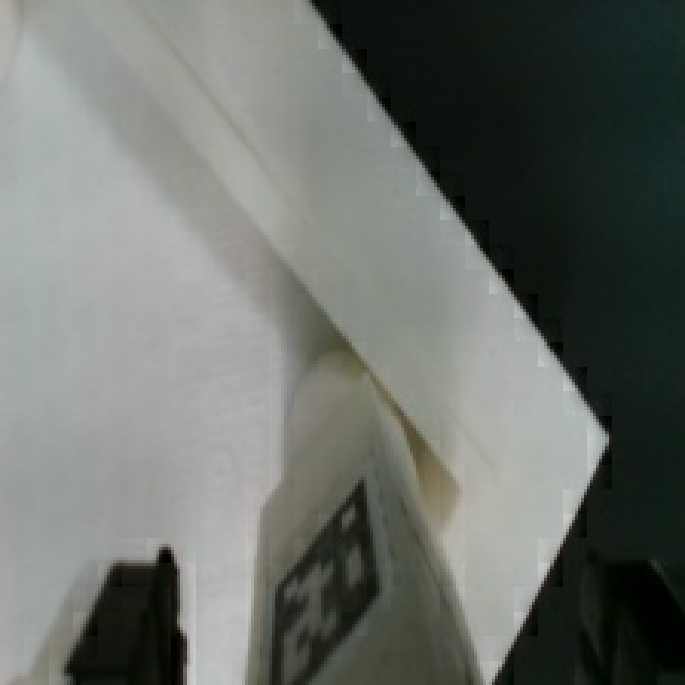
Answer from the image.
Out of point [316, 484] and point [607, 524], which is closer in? point [316, 484]
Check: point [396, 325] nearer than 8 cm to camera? No
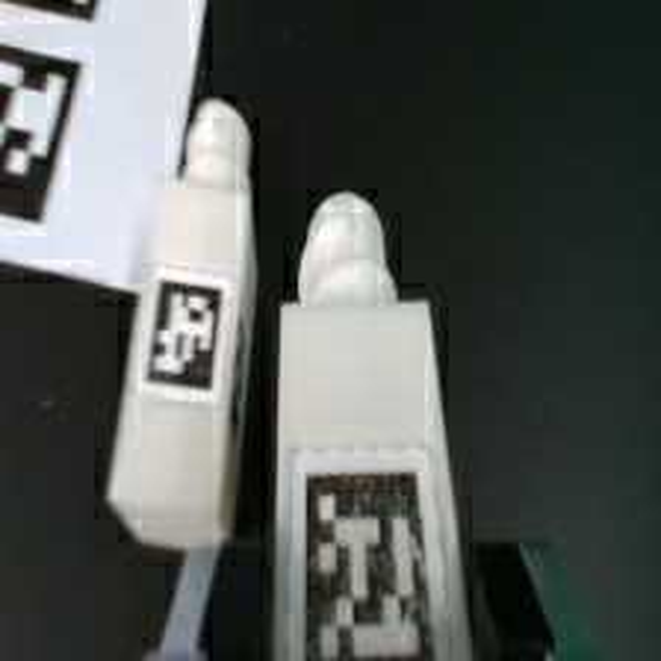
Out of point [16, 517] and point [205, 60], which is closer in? point [16, 517]
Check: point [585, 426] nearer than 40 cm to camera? Yes
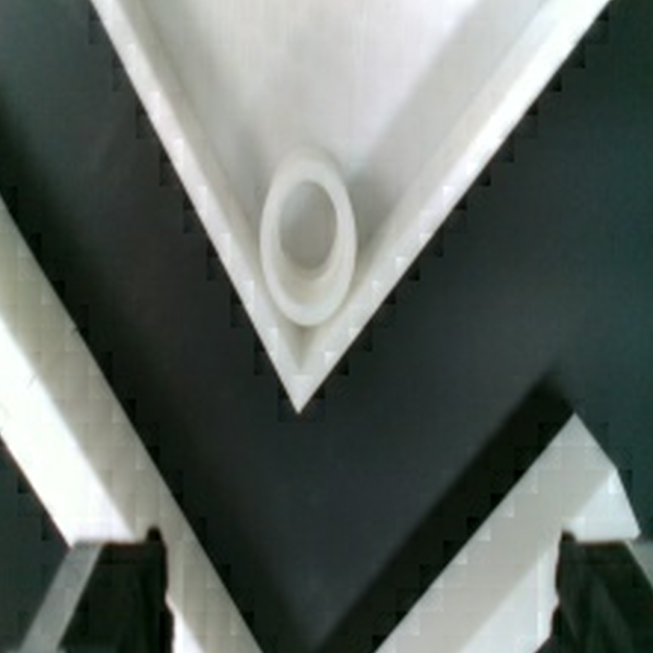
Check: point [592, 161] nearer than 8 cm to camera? No
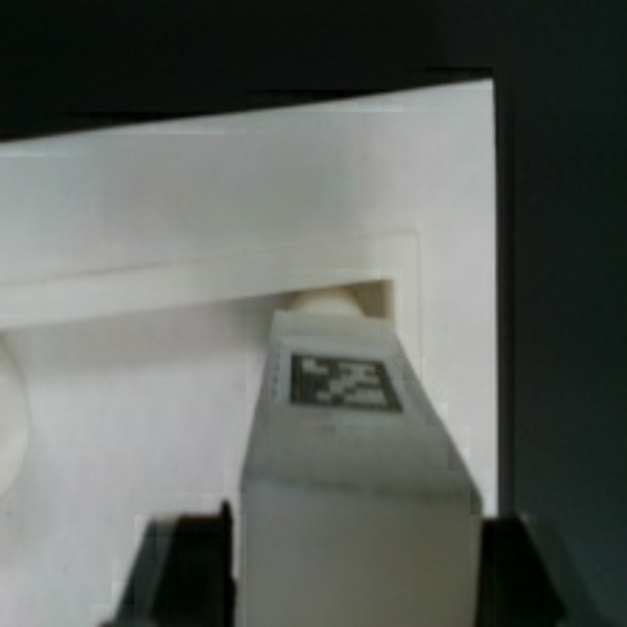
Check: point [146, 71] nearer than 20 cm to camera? Yes
